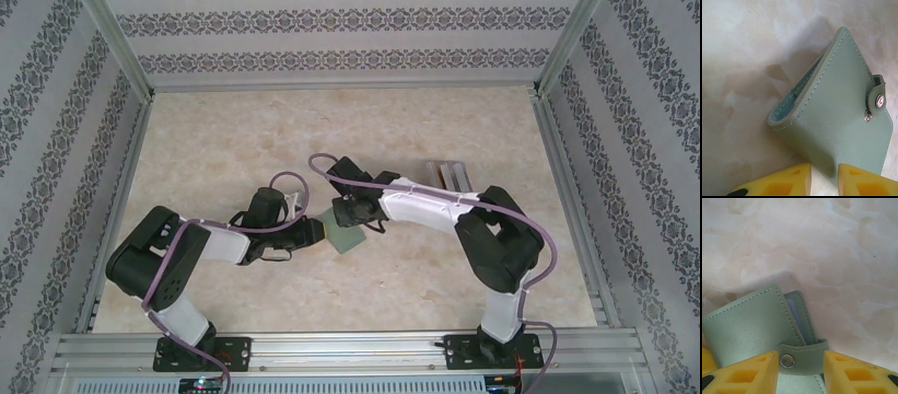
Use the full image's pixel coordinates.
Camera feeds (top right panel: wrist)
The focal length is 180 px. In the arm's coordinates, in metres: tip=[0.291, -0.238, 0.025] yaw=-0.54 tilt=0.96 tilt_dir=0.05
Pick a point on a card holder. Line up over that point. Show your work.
Card holder: pixel (834, 115)
Spot straight below the gripper: (824, 171)
Offset right in the picture ≈ 0.001 m
Offset up in the picture ≈ 0.031 m
Picture right, in the arm's axes = (cos(yaw), sin(yaw)) = (cos(-0.54), sin(-0.54)) = (0.858, -0.514)
Picture up, in the arm's axes = (-sin(yaw), cos(yaw)) = (0.514, 0.858)
Move = offset right × picture right + offset up × picture up = 0.001 × (0.858, -0.514) + 0.031 × (0.514, 0.858) = (0.017, 0.026) m
Target = tip + move = (0.291, -0.238) + (0.017, 0.026) = (0.308, -0.212) m
Distance to move = √(0.017² + 0.026²) = 0.031 m
Lined up already (within 0.02 m)? 0.031 ≥ 0.02, so no
